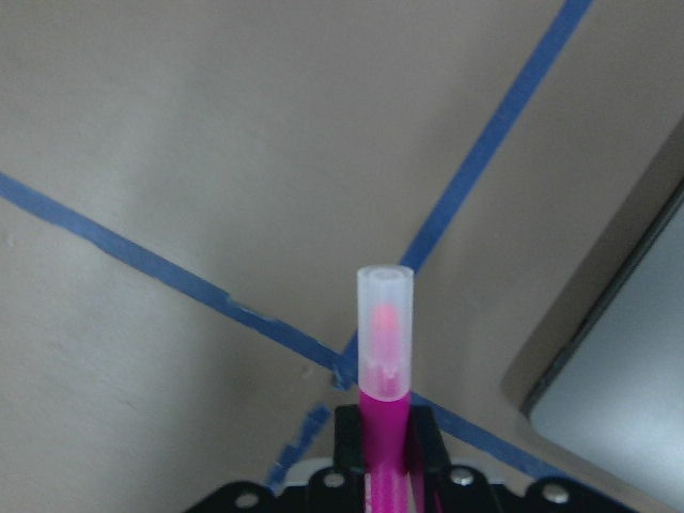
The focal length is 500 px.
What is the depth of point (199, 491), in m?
0.24
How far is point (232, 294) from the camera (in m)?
0.22
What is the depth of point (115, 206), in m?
0.21
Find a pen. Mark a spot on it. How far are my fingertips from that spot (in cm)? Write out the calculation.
Where the fingertips would meet: at (383, 436), depth ≈ 16.0 cm
Pen: at (386, 285), depth ≈ 13.9 cm
Forward = object depth - fingertip depth = 13.9 - 16.0 = -2.1 cm
Right of the fingertips ≈ -0.1 cm
Down from the fingertips ≈ -5.0 cm
Total distance = sqrt(forward^2 + right^2 + down^2) = sqrt((-2.1)^2 + (-0.1)^2 + (-5.0)^2) = 5.4 cm
